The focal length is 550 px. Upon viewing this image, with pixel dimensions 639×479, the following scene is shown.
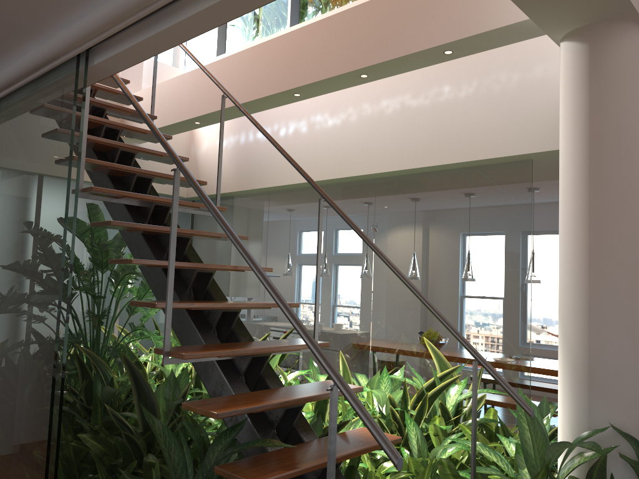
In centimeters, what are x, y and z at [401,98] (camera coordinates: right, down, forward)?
(59, -100, 395)

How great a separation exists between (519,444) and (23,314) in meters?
2.18

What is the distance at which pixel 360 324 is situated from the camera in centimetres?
421

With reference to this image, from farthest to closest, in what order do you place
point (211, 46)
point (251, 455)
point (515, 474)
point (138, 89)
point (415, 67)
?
point (211, 46) → point (138, 89) → point (415, 67) → point (515, 474) → point (251, 455)

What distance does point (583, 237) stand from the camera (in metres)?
2.26

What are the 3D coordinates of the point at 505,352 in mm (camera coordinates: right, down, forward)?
(1151, 703, 3432)

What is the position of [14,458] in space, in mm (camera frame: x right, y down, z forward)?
(-1229, 882, 2226)

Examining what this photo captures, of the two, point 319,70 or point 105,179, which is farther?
point 319,70

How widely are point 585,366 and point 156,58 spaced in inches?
125

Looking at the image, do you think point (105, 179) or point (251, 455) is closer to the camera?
point (251, 455)

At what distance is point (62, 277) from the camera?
6.85ft

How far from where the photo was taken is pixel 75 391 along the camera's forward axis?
137 inches

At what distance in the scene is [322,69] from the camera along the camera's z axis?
135 inches

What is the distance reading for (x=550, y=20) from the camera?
7.54 ft

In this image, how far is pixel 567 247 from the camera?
7.63ft

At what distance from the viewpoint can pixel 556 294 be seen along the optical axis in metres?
7.79

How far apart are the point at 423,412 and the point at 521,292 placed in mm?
1199

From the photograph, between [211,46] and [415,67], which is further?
[211,46]

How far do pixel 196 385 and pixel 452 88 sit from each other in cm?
254

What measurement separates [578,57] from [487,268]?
60.9 inches

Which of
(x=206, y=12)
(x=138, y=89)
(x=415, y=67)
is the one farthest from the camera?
(x=138, y=89)

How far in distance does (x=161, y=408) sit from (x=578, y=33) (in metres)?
2.80

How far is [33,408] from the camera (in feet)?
7.02
